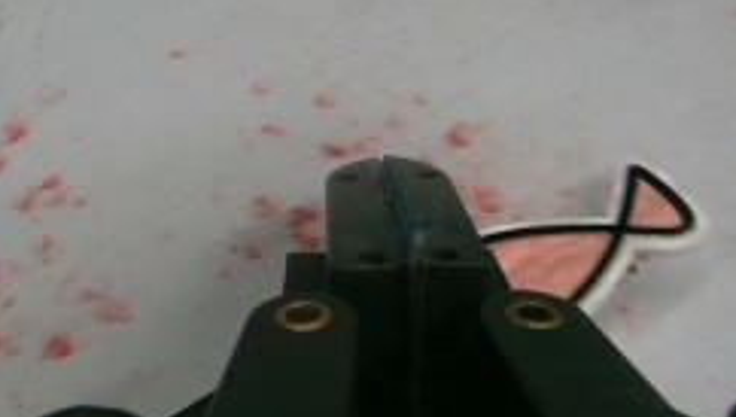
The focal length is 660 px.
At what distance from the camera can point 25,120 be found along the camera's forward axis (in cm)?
11.6

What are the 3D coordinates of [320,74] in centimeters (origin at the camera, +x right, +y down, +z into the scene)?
(-0.9, -2.6, 13.1)

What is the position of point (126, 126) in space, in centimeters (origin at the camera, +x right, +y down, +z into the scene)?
(-4.3, -1.5, 11.8)

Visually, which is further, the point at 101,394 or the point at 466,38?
the point at 466,38

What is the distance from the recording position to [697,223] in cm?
12.7

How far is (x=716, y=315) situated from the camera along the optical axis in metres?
0.118

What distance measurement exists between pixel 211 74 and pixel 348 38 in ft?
0.096

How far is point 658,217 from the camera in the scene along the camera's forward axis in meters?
0.127

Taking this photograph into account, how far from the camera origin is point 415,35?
0.141m

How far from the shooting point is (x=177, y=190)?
0.113 metres

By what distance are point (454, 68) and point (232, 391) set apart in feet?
0.304

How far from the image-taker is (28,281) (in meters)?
0.101

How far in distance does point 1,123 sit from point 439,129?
7.9 cm

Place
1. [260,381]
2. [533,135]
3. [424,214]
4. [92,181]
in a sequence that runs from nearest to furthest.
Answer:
[260,381] → [424,214] → [92,181] → [533,135]

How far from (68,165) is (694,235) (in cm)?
11.4

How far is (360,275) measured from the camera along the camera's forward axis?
81mm

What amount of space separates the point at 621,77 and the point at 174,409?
0.112m

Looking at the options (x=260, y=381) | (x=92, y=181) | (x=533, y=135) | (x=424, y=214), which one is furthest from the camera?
(x=533, y=135)

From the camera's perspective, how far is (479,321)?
78 mm

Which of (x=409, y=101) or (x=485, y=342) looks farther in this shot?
(x=409, y=101)

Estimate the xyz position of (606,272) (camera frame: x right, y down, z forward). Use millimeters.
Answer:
(39, 11, 110)

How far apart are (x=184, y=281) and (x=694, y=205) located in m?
0.097
